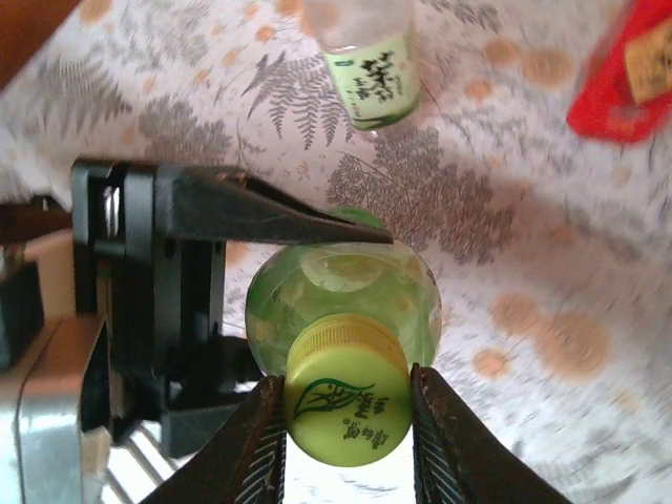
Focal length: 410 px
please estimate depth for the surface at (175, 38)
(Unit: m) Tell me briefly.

The surface at (175, 38) appears at a camera distance of 0.441 meters.

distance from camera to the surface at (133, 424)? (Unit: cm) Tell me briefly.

The range from the camera to the surface at (133, 424) is 14.9 centimeters.

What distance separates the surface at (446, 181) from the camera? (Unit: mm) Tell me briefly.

The surface at (446, 181) lies at roughly 327 millimeters from the camera.

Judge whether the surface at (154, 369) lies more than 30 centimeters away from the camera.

no

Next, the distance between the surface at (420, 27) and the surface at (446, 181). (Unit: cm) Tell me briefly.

Measured point to point, the surface at (420, 27) and the surface at (446, 181) are 15.3 centimeters apart.

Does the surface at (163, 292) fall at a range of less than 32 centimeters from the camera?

yes

